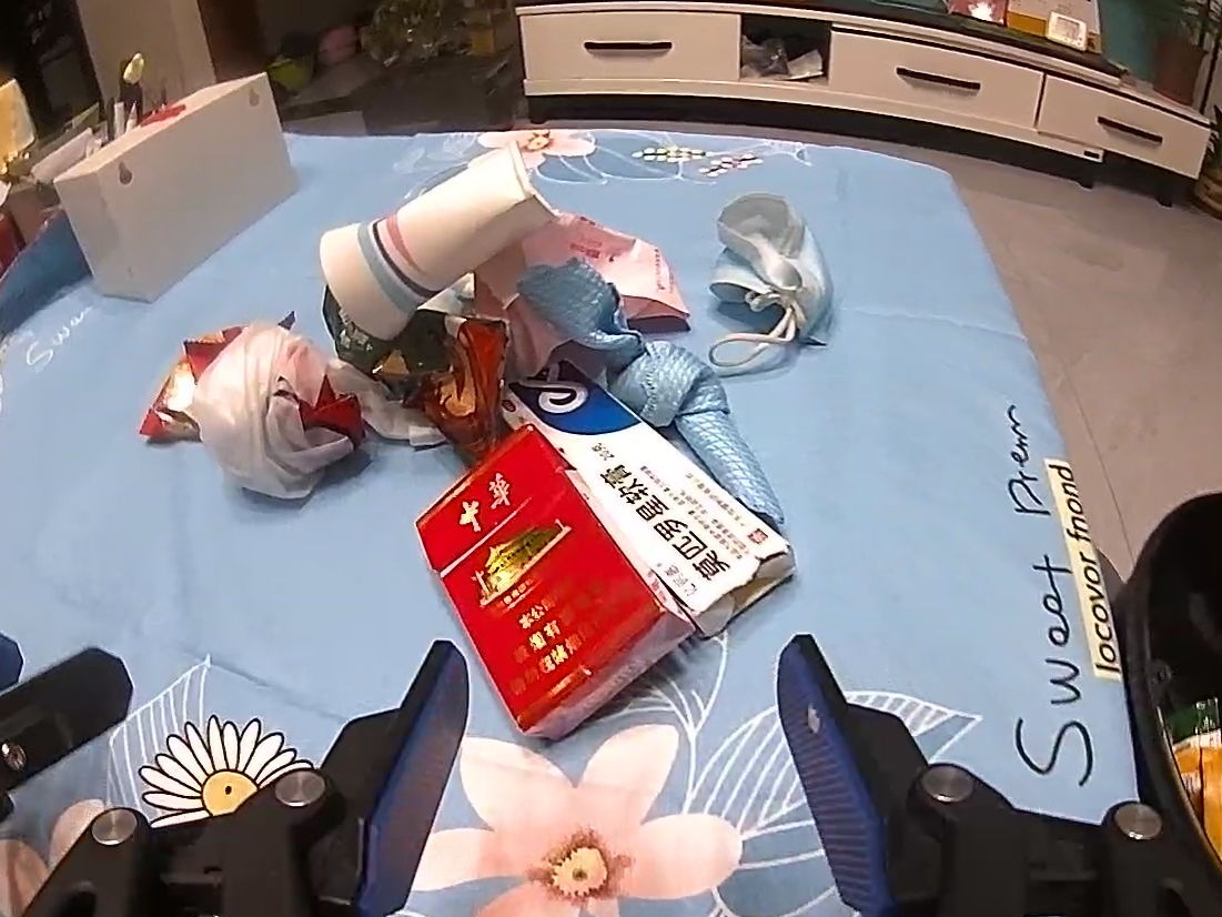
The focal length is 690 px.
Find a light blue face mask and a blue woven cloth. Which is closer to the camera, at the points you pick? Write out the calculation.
Light blue face mask: at (771, 268), depth ≈ 31.6 cm
Blue woven cloth: at (660, 382), depth ≈ 26.9 cm
Comparison: 26.9 < 31.6
Closer to the camera: blue woven cloth
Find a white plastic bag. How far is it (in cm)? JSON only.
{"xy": [253, 388], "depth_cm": 24.0}
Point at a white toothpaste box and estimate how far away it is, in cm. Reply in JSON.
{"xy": [679, 527], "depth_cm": 22.5}
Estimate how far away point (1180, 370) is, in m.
0.974
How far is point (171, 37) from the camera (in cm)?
187.7
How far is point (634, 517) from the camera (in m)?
0.229
